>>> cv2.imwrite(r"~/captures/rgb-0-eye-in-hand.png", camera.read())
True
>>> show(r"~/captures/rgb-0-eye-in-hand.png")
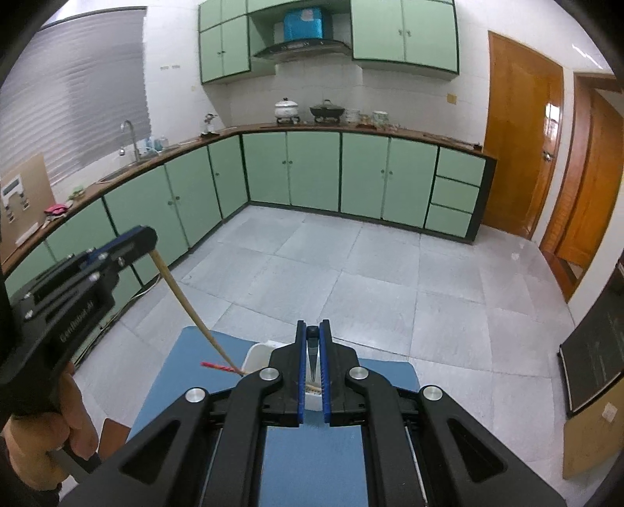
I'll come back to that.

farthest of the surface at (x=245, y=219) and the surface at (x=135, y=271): The surface at (x=245, y=219)
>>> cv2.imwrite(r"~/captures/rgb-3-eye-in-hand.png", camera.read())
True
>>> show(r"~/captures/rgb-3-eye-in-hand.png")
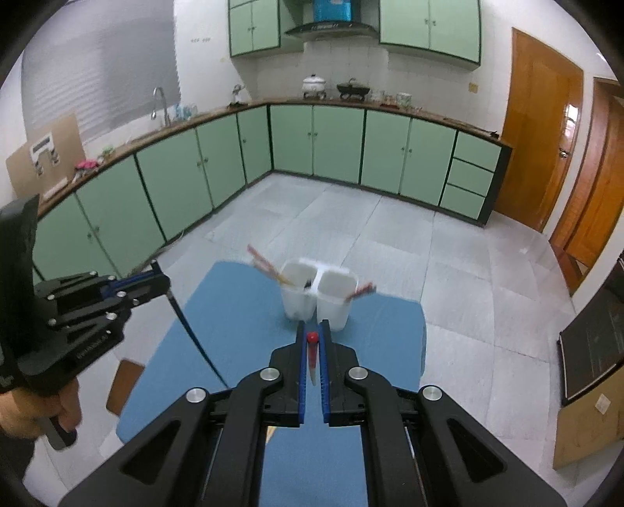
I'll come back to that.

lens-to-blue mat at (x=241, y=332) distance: 0.51m
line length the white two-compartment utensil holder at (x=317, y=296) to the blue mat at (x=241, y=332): 0.21m
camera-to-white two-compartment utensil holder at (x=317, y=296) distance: 0.44m
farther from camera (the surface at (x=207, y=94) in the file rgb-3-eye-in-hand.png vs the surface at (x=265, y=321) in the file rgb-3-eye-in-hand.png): The surface at (x=207, y=94) in the file rgb-3-eye-in-hand.png
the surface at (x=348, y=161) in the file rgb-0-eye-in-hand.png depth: 1.72m
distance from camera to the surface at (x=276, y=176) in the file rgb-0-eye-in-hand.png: 2.04m
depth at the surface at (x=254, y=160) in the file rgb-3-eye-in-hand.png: 2.05m
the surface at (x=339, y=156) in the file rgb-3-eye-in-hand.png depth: 1.96m
